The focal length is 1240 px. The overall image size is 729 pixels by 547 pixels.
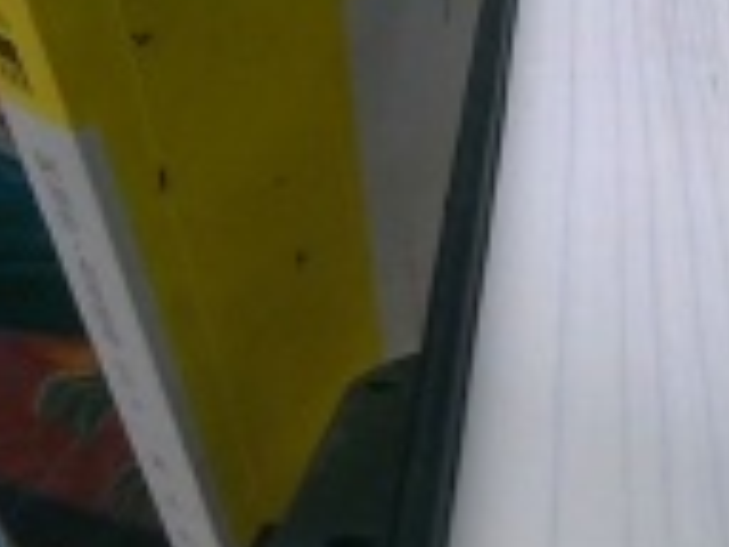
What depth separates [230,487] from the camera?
199 mm

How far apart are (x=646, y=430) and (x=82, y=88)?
0.087 meters

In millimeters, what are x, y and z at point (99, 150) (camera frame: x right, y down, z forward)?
(-29, -14, 151)

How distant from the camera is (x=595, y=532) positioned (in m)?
0.074

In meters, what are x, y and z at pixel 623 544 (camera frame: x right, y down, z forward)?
(0.016, 0.016, 0.073)

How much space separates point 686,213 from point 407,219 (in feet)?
0.328

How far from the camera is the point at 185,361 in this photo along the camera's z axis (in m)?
0.178

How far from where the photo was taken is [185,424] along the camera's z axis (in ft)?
0.605

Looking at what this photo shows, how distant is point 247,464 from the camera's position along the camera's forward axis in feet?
0.652

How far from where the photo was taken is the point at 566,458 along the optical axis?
0.078 m

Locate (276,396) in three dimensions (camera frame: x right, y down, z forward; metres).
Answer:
(-0.013, 0.019, 0.194)

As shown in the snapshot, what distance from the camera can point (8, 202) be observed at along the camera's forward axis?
0.208 meters

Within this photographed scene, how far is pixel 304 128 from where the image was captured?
0.561 feet

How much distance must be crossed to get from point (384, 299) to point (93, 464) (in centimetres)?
7.4

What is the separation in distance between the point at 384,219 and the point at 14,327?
69 mm

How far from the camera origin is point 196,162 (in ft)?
0.531

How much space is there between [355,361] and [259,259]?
33 mm
